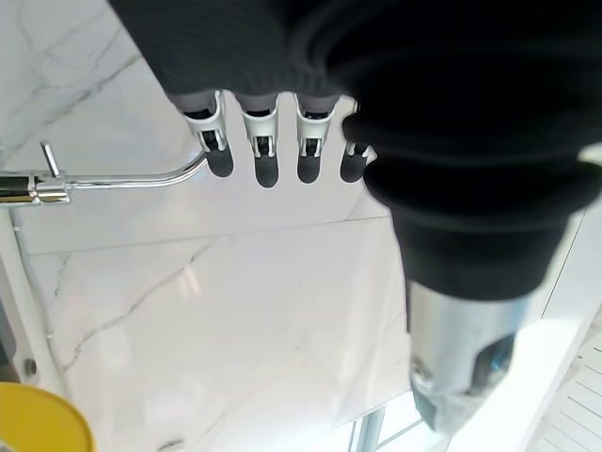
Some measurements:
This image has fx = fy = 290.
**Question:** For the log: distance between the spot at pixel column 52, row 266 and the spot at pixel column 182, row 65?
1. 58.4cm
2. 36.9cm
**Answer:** 1

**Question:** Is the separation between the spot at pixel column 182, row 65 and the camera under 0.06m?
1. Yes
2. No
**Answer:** 2

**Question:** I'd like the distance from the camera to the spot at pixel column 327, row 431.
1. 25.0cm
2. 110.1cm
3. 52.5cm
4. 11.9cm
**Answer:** 2

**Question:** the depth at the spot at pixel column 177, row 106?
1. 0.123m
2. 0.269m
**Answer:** 1

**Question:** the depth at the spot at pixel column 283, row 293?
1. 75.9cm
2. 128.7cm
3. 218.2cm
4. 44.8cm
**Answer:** 1

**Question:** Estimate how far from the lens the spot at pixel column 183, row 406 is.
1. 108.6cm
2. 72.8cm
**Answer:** 2

